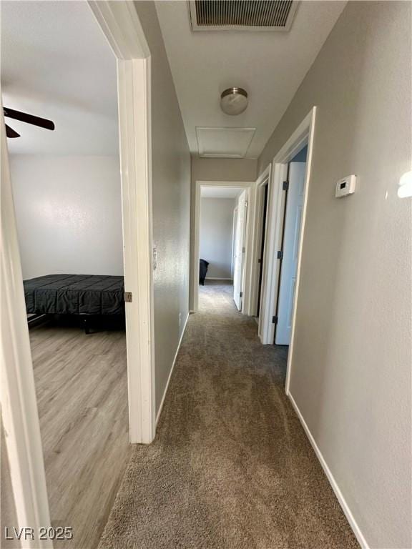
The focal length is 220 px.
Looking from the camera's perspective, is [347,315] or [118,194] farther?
[118,194]

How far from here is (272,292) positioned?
2506 millimetres

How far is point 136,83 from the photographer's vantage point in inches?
40.7

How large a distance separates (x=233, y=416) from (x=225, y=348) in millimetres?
975

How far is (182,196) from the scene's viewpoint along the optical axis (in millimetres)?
2449

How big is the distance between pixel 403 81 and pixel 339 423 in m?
1.47

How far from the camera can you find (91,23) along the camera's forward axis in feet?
4.27

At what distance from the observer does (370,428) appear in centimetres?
89

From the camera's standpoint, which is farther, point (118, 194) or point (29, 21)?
point (118, 194)

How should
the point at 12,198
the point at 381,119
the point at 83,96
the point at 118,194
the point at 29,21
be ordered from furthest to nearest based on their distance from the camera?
1. the point at 118,194
2. the point at 83,96
3. the point at 29,21
4. the point at 381,119
5. the point at 12,198

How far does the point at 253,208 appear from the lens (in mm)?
3354

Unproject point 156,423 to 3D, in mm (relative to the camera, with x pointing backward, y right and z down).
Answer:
(-1448, -326, 978)

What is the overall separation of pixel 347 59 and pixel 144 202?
4.17 ft

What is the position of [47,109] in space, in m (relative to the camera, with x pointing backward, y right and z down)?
(-2.23, -1.60, -1.67)

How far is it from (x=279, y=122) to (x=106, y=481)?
3117 mm

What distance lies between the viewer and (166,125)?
5.07 ft

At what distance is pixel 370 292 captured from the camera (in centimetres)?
93

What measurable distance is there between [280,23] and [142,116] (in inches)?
39.3

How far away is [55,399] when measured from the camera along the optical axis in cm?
166

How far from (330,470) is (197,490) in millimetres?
702

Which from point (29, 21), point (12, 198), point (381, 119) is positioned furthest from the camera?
point (29, 21)

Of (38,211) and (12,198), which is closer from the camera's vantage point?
(12,198)

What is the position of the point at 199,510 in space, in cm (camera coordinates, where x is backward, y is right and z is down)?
(-102, -3, 109)
